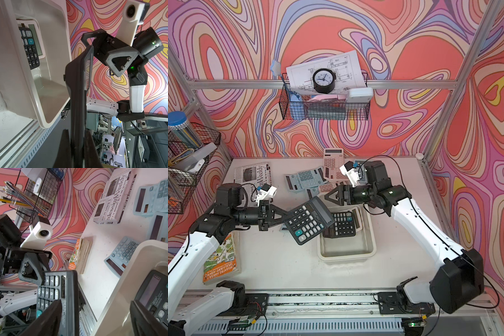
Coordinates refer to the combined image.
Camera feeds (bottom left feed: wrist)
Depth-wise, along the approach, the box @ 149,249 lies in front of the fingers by 0.121 m.
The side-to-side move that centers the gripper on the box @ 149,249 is 0.110 m to the right.
